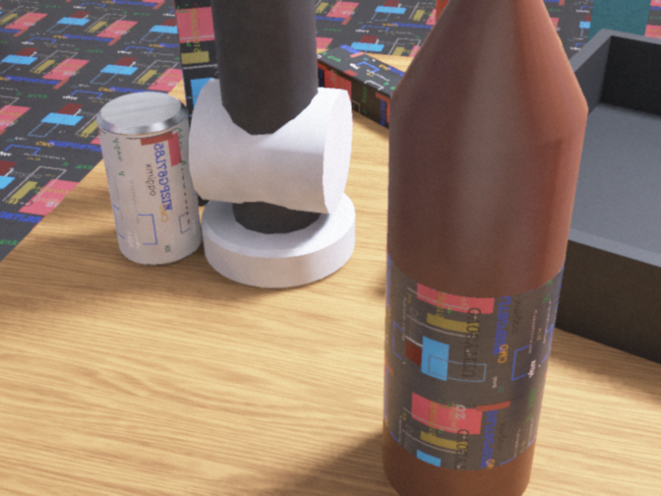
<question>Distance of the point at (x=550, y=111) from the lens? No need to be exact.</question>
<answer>roughly 15in</answer>
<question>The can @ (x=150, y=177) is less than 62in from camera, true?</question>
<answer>yes</answer>
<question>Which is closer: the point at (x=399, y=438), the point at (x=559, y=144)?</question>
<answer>the point at (x=559, y=144)</answer>
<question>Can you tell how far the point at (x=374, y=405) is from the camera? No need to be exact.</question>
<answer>roughly 23in</answer>
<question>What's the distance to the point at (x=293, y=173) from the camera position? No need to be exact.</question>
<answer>roughly 25in</answer>
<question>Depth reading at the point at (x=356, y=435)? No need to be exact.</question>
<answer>roughly 22in</answer>
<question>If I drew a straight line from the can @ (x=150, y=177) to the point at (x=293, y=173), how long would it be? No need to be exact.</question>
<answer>roughly 4in</answer>
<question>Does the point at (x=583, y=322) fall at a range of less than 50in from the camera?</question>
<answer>yes</answer>
